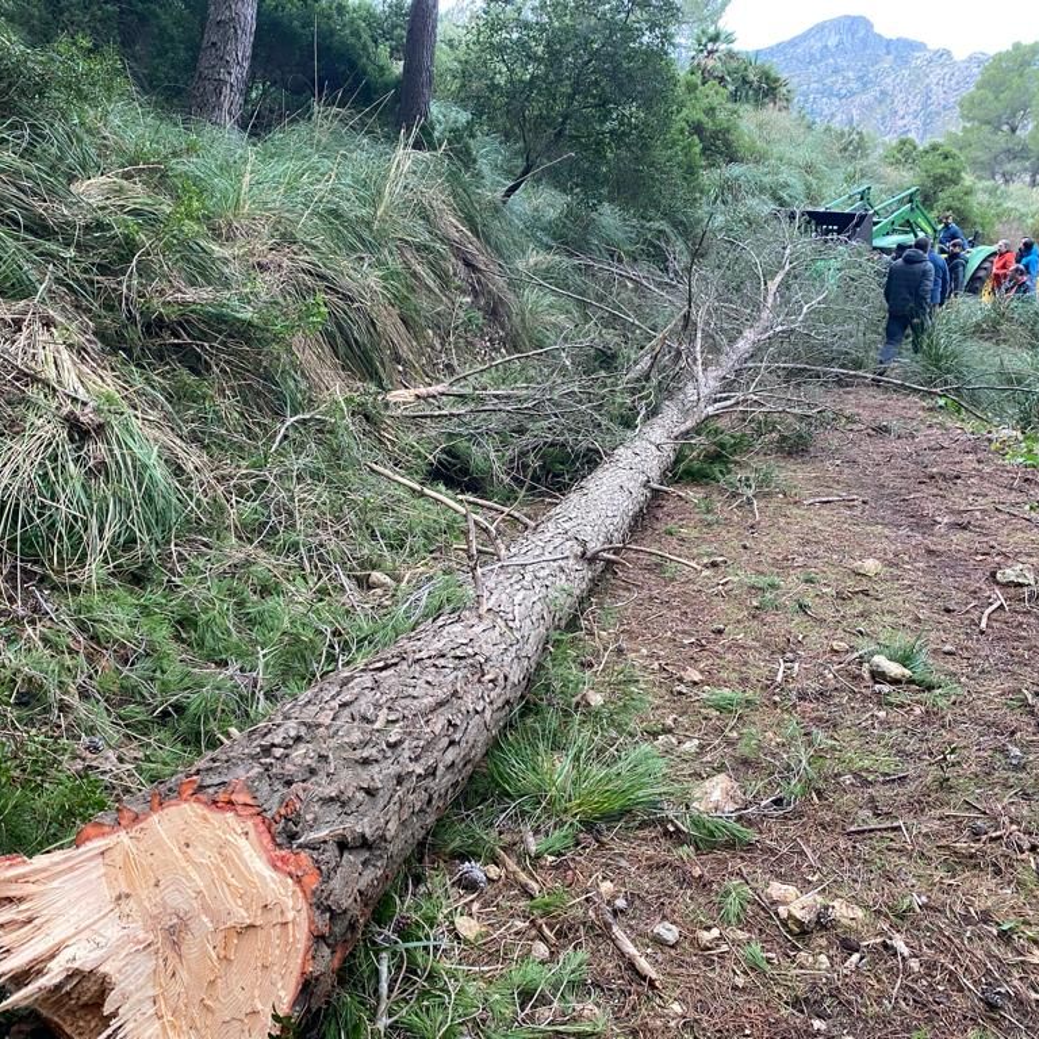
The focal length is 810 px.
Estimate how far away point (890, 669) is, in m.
3.078
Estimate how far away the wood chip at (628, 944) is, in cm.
197.1
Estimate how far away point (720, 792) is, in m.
2.465
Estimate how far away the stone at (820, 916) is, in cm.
205.9
